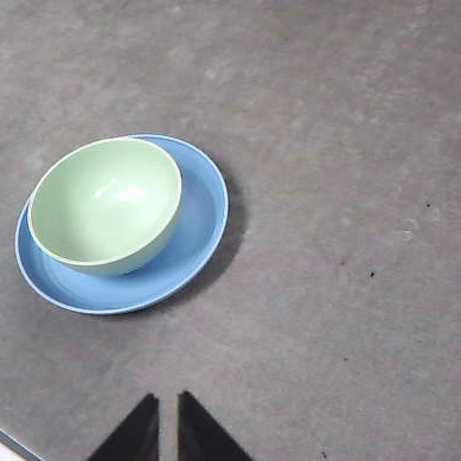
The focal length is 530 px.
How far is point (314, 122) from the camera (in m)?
0.519
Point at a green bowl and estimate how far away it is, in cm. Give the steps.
Pixel: (104, 206)
Edges: (29, 206), (178, 206)
Span in pixels = 178 − 29 = 149 px
Actual span ≈ 13.0 cm
Distance from the camera = focal length × actual span / span in pixels = 530 × 13.0 / 149 = 46.2 cm
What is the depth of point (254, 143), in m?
0.522
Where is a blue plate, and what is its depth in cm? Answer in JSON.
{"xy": [76, 290], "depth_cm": 47.2}
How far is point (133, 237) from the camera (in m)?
0.483
